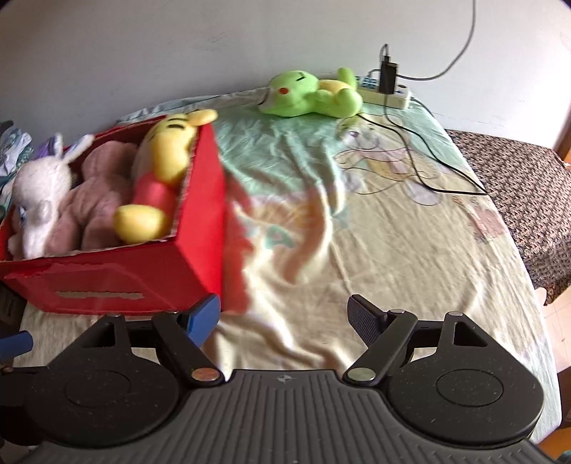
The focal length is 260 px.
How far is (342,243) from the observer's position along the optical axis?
0.309 m

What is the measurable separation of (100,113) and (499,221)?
958 mm

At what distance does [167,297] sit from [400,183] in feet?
1.123

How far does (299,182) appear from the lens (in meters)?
0.375

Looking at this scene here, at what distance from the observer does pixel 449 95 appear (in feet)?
1.976

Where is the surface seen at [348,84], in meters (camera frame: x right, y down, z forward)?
(0.128, -0.298, 0.467)

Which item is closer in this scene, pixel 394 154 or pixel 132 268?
pixel 132 268

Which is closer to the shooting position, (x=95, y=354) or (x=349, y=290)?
(x=95, y=354)

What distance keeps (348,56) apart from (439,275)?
0.546m

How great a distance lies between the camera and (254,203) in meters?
0.351

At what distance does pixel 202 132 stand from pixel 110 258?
150mm

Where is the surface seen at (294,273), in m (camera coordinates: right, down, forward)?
(0.010, 0.044, 0.287)

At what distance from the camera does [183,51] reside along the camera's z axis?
491mm

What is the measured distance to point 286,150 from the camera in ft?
1.387

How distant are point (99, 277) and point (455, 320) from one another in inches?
9.68

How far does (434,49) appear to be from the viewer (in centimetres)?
49.1

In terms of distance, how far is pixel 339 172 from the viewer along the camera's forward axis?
1.250ft

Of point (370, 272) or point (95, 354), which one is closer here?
point (95, 354)

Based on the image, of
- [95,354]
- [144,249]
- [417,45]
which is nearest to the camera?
[95,354]

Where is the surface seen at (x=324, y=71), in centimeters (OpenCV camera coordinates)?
(9.7, -39.9, 56.8)

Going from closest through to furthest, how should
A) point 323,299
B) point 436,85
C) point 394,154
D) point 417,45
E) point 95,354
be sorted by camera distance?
point 95,354
point 323,299
point 394,154
point 417,45
point 436,85

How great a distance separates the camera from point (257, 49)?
514 mm

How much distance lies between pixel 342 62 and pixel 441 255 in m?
0.517
